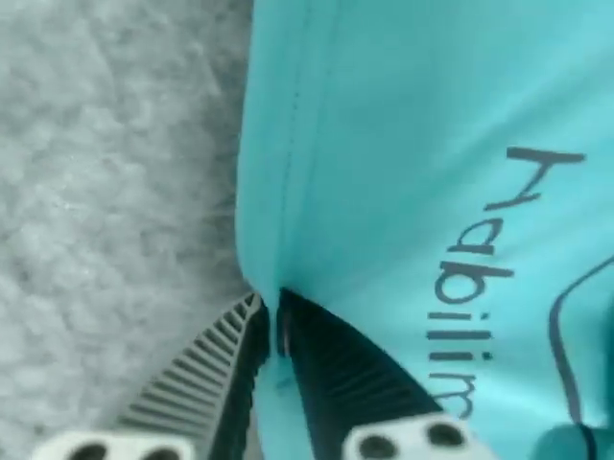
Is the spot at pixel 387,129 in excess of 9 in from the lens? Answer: Nope
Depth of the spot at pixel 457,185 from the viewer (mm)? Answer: 111 mm
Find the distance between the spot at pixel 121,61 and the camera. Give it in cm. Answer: 10.0 cm
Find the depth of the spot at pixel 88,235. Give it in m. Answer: 0.115 m
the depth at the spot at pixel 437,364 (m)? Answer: 0.132 m
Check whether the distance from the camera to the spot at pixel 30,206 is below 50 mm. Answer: Nope
